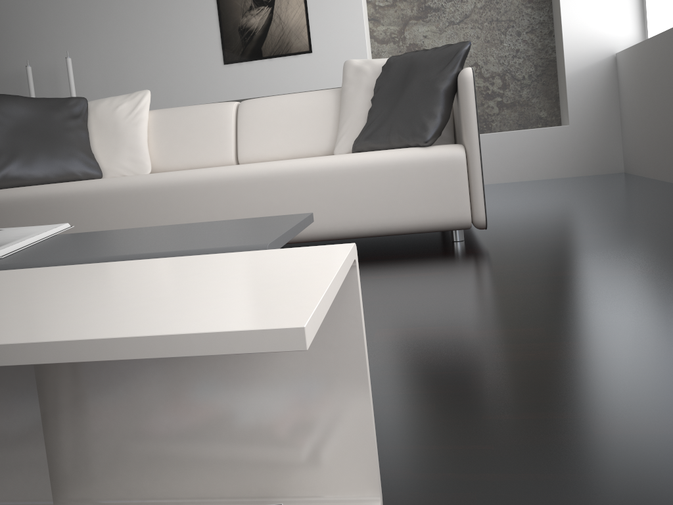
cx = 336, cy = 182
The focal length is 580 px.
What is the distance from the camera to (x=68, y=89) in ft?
16.5

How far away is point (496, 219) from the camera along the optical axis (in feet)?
8.89

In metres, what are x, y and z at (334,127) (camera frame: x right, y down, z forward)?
(-0.01, -0.27, 2.78)

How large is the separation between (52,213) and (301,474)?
2.06 meters

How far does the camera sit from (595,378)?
0.95 meters

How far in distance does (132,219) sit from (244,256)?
1847 mm

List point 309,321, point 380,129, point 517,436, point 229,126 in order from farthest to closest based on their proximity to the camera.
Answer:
point 229,126, point 380,129, point 517,436, point 309,321

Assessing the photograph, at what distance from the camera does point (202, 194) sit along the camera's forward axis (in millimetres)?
2283

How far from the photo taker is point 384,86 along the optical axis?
2.57 m

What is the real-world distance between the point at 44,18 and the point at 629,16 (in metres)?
4.71

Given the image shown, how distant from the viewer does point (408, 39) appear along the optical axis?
4.74 meters

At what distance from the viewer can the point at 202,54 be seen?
15.6 feet

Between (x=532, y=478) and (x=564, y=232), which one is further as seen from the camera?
(x=564, y=232)

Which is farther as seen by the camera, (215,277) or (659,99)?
(659,99)

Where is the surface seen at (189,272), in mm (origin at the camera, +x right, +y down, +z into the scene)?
(-145, 88, 572)

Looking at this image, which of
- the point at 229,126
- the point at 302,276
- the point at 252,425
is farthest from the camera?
the point at 229,126

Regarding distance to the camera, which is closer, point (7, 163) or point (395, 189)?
point (395, 189)

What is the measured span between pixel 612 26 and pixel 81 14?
4.26 metres

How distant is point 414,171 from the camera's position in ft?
7.09

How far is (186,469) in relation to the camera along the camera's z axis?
0.69 m

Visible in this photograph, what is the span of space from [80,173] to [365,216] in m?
1.40

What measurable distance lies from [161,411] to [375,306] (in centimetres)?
87

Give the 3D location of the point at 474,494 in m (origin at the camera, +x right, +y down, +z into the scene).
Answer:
(0.16, 0.37, 0.68)
